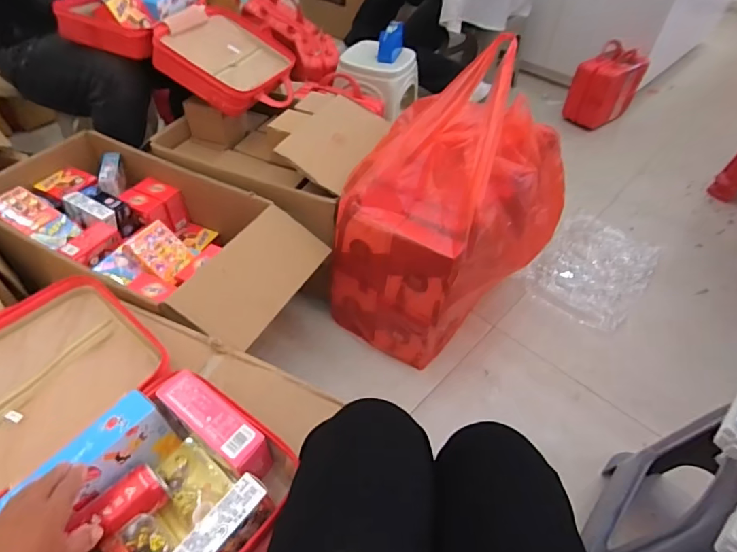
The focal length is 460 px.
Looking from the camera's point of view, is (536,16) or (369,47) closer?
(369,47)

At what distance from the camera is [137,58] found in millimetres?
1033

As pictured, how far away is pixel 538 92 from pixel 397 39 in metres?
0.819

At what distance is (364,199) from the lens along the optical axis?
2.912 ft

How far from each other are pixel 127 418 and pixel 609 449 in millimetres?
953

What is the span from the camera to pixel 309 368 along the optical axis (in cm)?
104.4

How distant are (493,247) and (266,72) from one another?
28.32 inches

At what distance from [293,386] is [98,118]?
922 mm

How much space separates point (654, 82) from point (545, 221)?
5.127ft

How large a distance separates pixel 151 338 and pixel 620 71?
1.856 metres

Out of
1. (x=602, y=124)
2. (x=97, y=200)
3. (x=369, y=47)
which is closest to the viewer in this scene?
(x=97, y=200)

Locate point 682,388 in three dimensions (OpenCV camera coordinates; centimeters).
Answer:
(77.1, 27.7, 111.9)

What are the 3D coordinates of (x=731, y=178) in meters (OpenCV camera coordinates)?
(1.239, -0.333, 1.555)

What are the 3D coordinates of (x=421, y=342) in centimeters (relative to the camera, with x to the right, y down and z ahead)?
(11.7, 14.5, 99.5)

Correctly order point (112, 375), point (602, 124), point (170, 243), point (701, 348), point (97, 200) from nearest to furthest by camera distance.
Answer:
point (112, 375) < point (170, 243) < point (97, 200) < point (701, 348) < point (602, 124)

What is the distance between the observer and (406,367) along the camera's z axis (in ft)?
3.551

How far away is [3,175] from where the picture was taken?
101.9cm

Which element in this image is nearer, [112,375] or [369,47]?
[112,375]

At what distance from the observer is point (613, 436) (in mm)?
998

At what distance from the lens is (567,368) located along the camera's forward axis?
117.4 centimetres

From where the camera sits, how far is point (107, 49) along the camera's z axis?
1.033m

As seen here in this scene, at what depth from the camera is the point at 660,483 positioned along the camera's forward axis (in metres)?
0.929

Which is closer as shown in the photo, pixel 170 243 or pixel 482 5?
pixel 170 243
